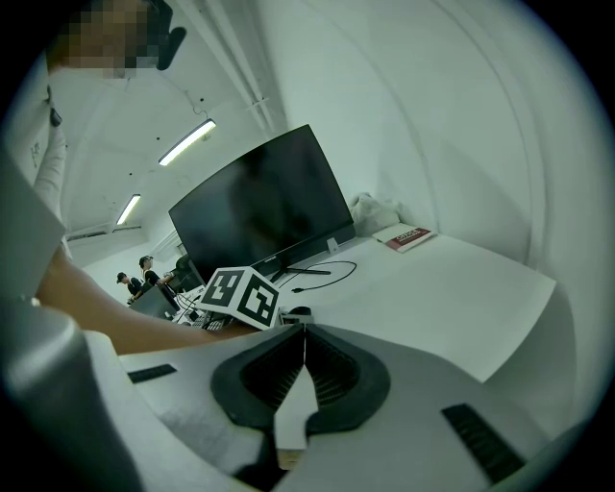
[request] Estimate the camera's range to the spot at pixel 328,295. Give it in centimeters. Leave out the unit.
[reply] 34.9
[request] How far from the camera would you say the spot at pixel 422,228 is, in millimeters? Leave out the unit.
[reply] 435
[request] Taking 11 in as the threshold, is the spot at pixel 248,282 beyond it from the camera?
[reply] nope
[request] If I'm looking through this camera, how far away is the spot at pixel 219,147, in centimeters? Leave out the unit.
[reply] 221.1
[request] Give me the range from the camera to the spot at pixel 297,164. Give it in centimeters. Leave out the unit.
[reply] 40.8
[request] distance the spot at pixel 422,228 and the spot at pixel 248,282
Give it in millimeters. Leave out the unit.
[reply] 558
